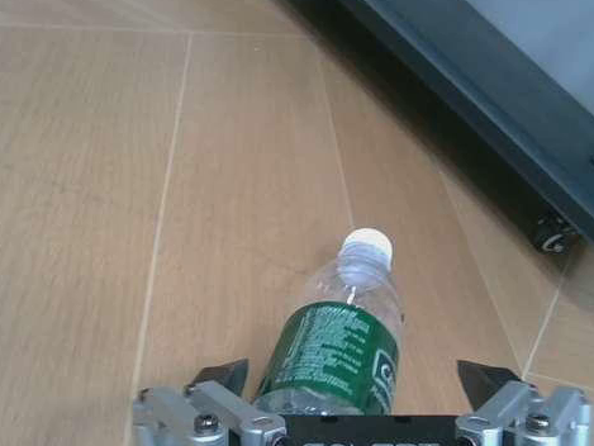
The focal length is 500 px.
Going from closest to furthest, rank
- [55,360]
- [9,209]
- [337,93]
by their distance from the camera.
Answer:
1. [55,360]
2. [9,209]
3. [337,93]

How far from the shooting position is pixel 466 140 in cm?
64.7

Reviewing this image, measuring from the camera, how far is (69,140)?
296mm

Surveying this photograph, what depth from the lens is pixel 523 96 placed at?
60.2cm

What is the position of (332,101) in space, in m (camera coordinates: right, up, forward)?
(0.037, 0.123, 0.515)

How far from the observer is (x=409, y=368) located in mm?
307

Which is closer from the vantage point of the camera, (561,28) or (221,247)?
(221,247)

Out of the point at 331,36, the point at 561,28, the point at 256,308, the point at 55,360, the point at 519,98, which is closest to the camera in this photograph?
the point at 55,360

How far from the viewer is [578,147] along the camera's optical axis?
1.869 feet

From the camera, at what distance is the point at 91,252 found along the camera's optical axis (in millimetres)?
250

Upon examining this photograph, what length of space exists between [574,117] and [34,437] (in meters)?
0.73

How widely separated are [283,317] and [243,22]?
1.211ft

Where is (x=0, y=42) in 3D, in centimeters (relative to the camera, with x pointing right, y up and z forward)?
(-18.2, 11.1, 32.5)

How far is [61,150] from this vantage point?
0.29 metres

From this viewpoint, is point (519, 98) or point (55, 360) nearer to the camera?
point (55, 360)

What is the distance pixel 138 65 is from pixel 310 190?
0.16 m

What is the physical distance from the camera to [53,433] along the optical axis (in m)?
0.19

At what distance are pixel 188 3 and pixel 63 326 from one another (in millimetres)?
382

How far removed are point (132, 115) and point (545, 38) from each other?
77.9 cm

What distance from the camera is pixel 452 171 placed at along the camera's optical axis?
55.2cm

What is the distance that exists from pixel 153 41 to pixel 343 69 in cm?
24.8

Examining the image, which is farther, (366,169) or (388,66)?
(388,66)

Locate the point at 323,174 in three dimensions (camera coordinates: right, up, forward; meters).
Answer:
(0.022, 0.039, 0.410)
